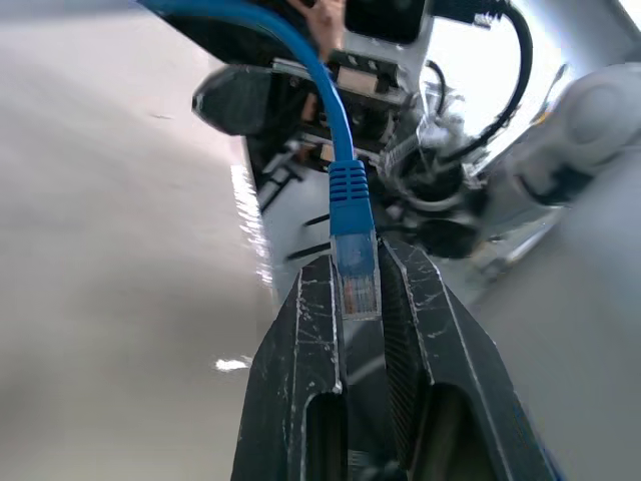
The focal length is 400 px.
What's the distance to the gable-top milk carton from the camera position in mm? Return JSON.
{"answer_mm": null}

